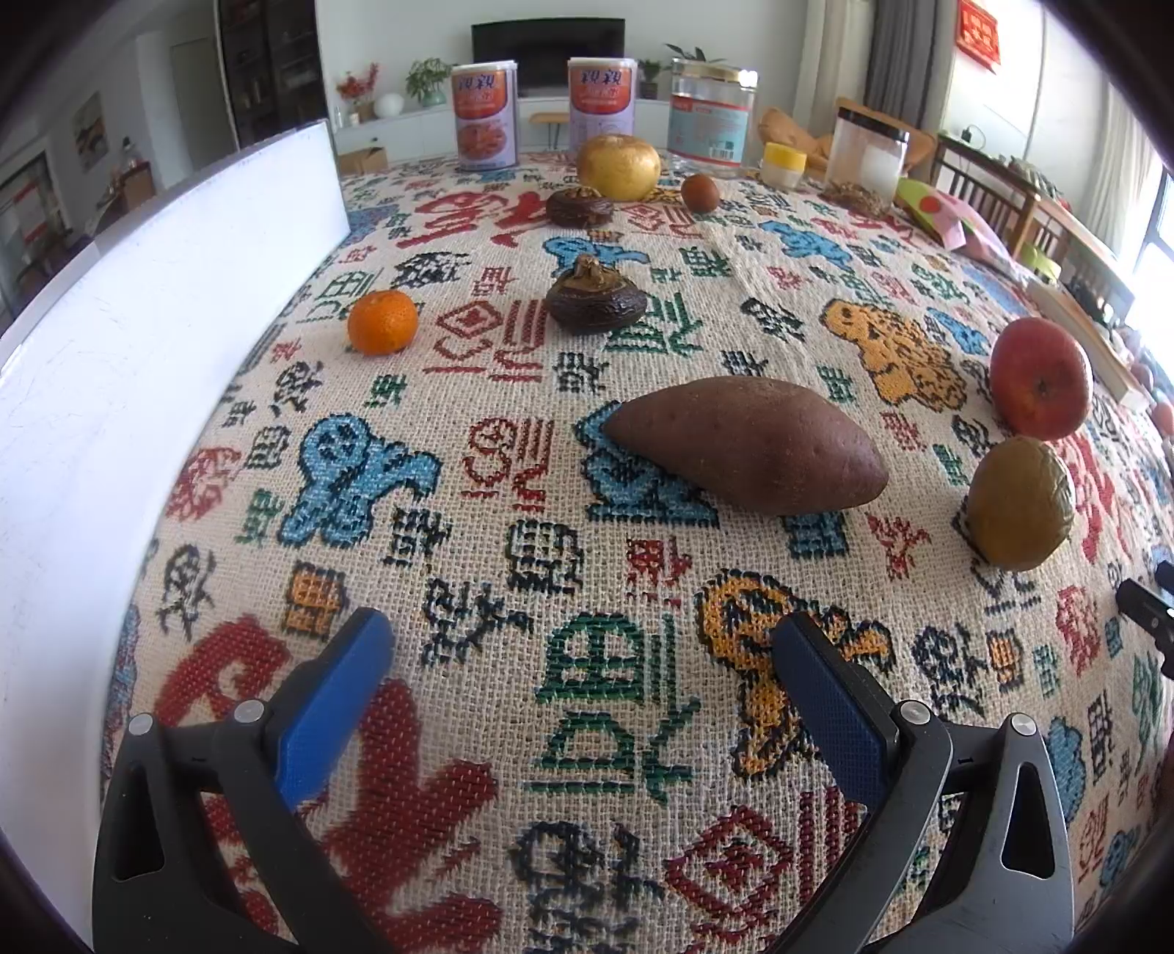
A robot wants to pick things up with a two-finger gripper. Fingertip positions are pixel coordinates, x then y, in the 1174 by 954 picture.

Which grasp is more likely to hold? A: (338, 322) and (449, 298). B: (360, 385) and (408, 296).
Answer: B

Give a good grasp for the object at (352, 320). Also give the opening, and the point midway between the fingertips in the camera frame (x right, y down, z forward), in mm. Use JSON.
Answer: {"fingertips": [[330, 343], [448, 318]], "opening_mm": 57, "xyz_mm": [-87, -70, 182]}

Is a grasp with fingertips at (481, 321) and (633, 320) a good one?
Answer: No

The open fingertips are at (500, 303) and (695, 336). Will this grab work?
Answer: Yes

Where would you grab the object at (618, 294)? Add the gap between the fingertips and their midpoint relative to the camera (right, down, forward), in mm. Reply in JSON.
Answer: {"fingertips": [[521, 311], [671, 316]], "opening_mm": 65, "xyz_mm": [7, -74, 184]}

